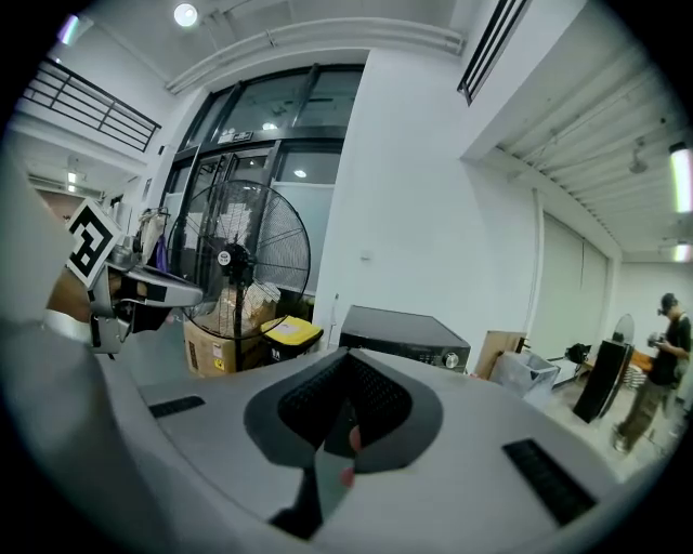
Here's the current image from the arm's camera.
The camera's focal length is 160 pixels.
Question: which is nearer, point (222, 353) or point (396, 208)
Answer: Point (222, 353).

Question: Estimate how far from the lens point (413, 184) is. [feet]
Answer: 4.4 ft.

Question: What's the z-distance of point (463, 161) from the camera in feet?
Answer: 4.3 ft.

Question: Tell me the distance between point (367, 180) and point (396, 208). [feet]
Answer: 1.2 ft.

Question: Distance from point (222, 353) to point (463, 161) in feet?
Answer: 8.8 ft.

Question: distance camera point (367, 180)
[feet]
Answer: 4.5 ft.

